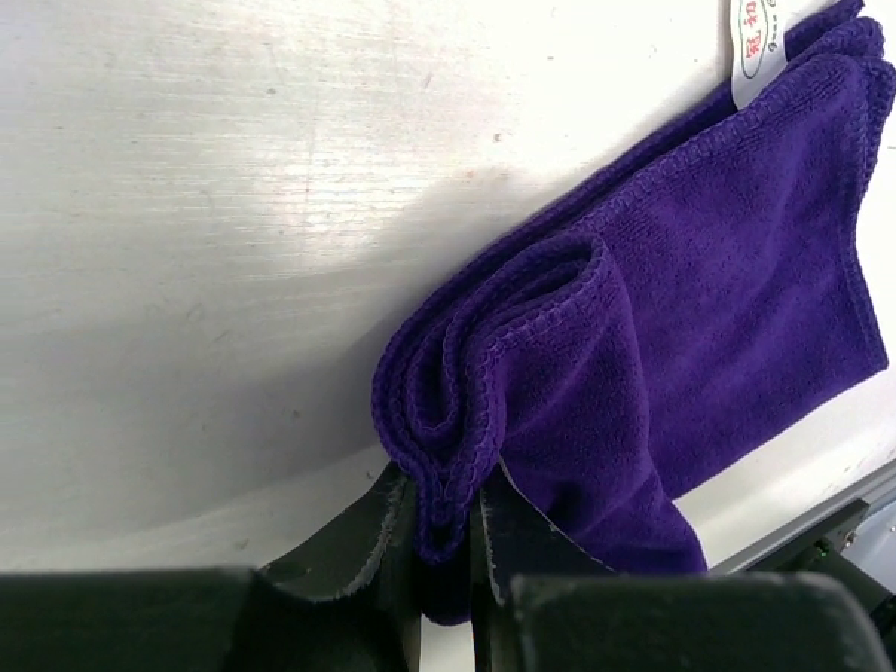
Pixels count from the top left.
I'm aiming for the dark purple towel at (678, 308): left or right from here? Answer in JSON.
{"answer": "right"}
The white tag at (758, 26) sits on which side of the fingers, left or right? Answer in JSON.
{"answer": "right"}
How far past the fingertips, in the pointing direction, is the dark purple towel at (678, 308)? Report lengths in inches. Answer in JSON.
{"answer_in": 1.9}
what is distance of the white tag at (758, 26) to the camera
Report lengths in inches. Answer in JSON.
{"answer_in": 6.2}
